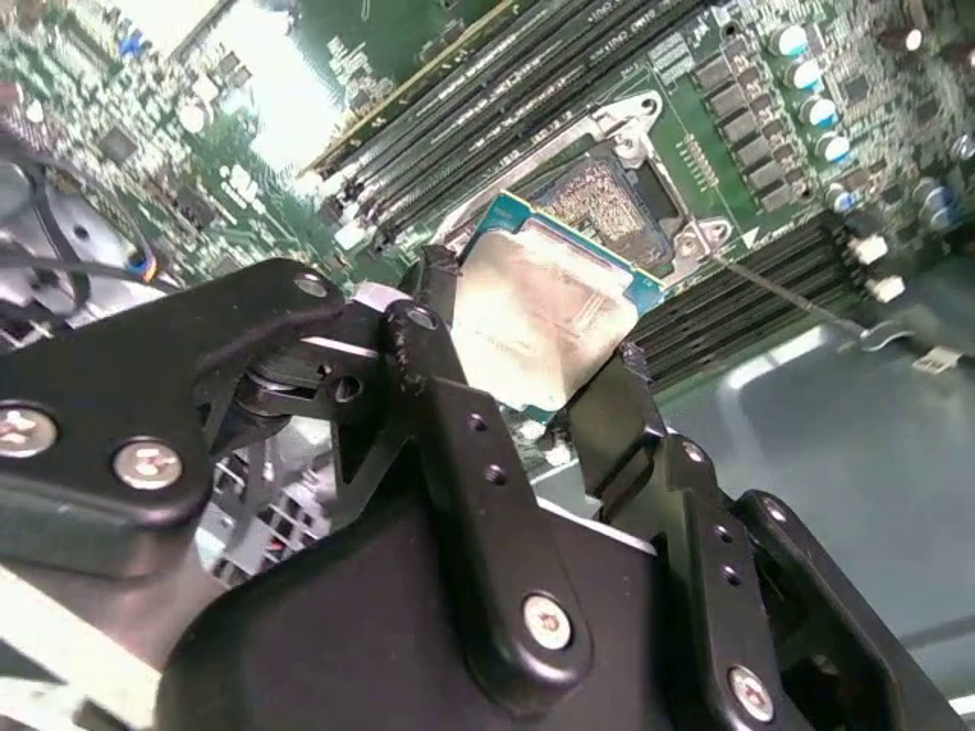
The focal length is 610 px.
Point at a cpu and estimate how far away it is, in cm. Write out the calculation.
Pixel: (533, 326)
Endpoints: (459, 269), (608, 357)
Size in pixels = √((608 − 459)² + (357 − 269)²) = 173 px
Physical size ≈ 4.2 cm
Distance = focal length × physical size ÷ size in pixels = 610 × 4.2 ÷ 173 = 14.8 cm
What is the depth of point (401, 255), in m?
0.240
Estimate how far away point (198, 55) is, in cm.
20.0
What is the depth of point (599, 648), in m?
0.071
